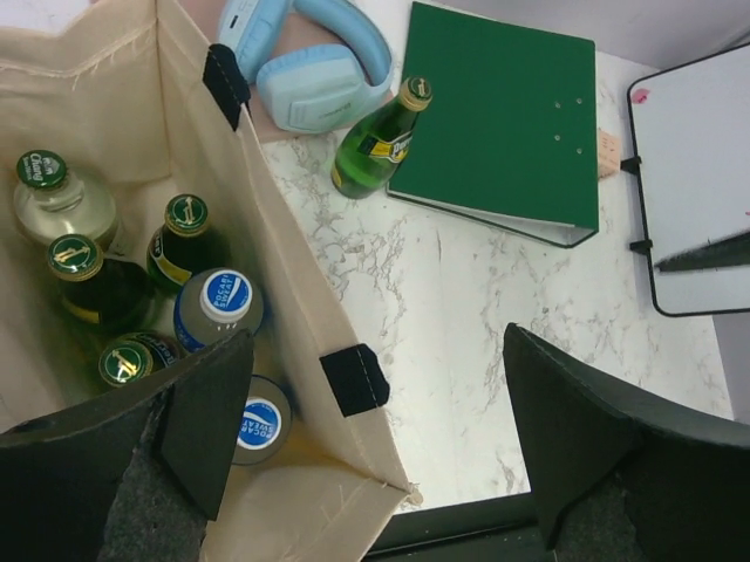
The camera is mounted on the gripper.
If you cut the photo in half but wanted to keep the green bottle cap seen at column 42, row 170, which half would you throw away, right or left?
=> Right.
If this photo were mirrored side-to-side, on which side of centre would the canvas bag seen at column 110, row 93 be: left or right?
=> Right.
